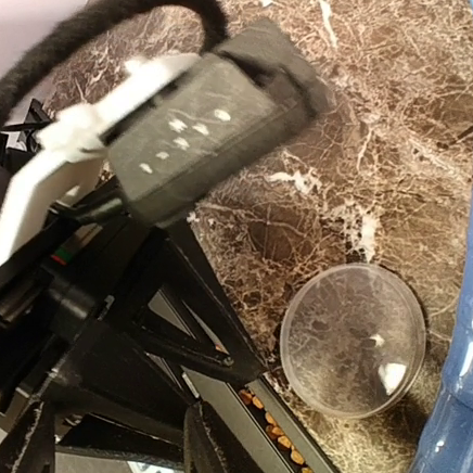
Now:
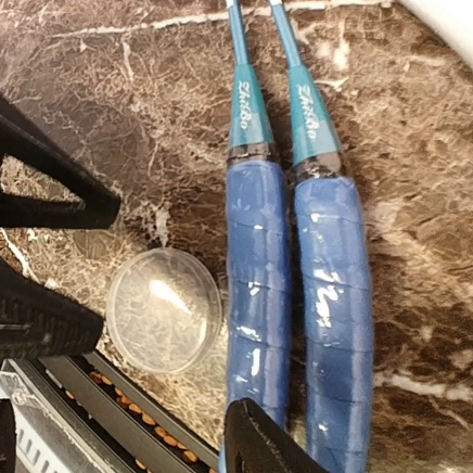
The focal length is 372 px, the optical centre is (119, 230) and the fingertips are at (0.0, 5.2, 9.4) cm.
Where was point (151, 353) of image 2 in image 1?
[325, 387]
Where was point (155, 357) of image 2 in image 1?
[329, 392]
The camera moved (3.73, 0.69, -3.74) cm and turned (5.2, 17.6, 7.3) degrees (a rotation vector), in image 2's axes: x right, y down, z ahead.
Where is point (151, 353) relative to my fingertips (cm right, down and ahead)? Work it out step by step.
Match in image 1: (325, 387)
Lens distortion: too large to triangulate
Depth: about 18.7 cm
Right of the camera: about 1.7 cm
Down from the camera: about 6.4 cm
Offset = (right, down, depth) - fingertips = (1.7, 6.4, 18.7) - (0.0, 5.2, 9.4) = (1.7, 1.2, 9.3) cm
Between the fingers? no
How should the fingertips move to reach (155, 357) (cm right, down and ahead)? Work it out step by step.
Match in image 1: (329, 392)
Lens distortion: too large to triangulate
Depth: about 18.5 cm
Right of the camera: about 1.9 cm
Down from the camera: about 6.6 cm
Offset = (right, down, depth) - fingertips = (1.9, 6.6, 18.5) - (0.0, 5.2, 9.4) = (1.9, 1.4, 9.1) cm
Between the fingers? no
